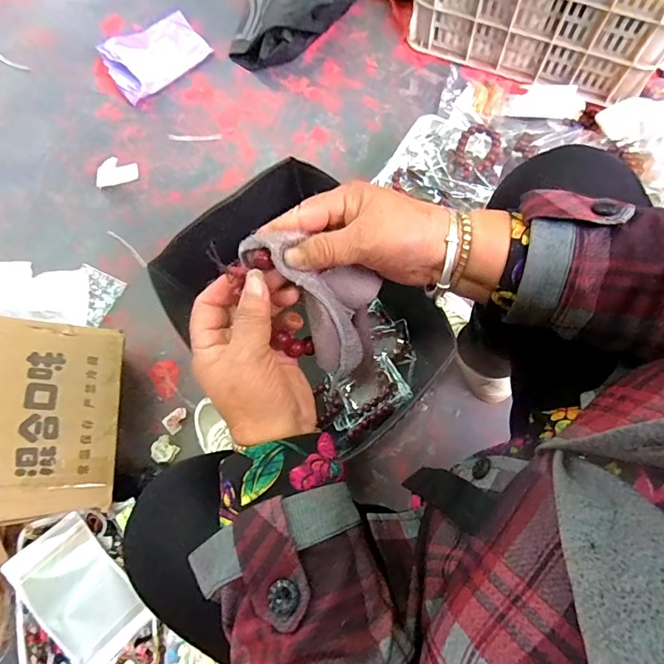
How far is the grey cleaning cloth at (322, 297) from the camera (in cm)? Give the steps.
Endpoints: (257, 230), (360, 365)
True size ~ 12.6 cm
Size in pixels = sqrt((360 - 257)**2 + (365 - 230)**2) = 170 px
Focal length ~ 440 px
Depth = focal length * true size / size in pixels = 440 * 12.6 / 170 = 32.6 cm
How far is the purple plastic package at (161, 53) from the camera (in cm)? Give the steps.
Endpoints: (112, 80), (195, 30)
True size ~ 20.7 cm
Size in pixels = sqrt((195 - 112)**2 + (80 - 30)**2) = 97 px
Depth = focal length * true size / size in pixels = 440 * 20.7 / 97 = 93.9 cm
